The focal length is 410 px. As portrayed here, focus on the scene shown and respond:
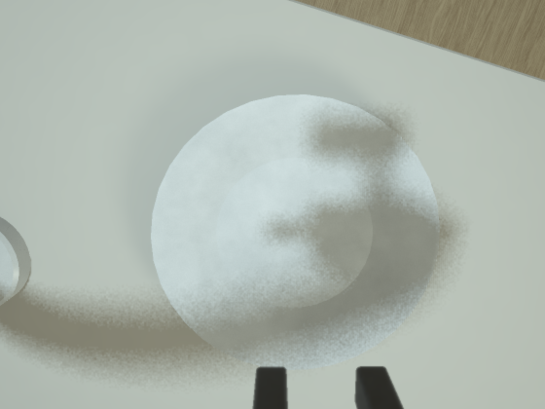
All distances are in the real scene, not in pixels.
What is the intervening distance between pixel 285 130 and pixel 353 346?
0.659ft

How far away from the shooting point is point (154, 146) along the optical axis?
0.345m

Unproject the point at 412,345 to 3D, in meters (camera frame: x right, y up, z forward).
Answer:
(0.134, -0.135, 0.389)

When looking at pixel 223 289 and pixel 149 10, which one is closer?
pixel 149 10

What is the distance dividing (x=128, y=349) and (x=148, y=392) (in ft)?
0.166

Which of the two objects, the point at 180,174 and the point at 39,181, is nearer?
the point at 180,174

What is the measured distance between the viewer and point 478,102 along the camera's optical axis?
33.6 centimetres

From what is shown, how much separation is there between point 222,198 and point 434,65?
0.678 ft

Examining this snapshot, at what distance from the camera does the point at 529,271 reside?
37.1cm

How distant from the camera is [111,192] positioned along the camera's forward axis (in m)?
0.355

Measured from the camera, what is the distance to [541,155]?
1.134 feet

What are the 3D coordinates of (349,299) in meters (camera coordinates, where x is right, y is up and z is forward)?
(0.071, -0.086, 0.370)

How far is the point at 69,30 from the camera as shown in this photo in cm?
32.4

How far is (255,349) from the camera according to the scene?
1.207 ft

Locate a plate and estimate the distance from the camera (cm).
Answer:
(295, 232), 35.9 cm

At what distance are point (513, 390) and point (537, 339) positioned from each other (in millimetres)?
58

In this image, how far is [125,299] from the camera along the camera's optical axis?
0.379 metres
